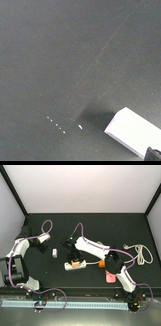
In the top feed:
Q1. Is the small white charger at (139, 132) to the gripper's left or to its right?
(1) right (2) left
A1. (1)

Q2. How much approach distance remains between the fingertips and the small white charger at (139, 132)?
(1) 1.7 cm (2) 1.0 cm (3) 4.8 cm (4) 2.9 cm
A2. (3)

